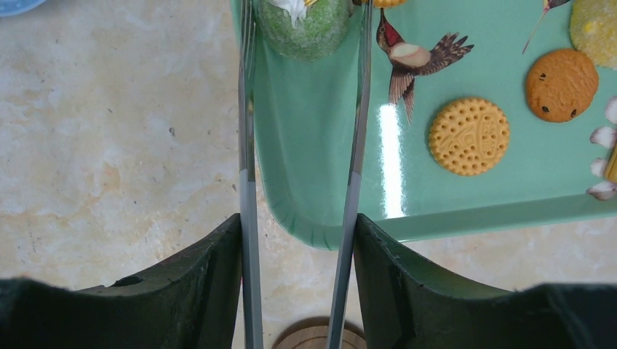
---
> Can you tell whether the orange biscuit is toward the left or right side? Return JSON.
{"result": "right"}
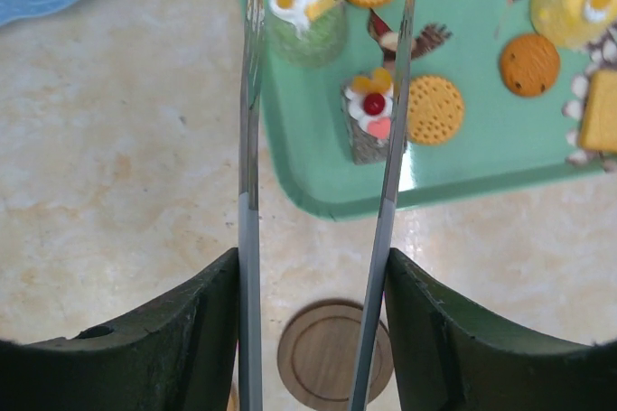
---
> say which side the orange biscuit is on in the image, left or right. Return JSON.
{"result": "right"}
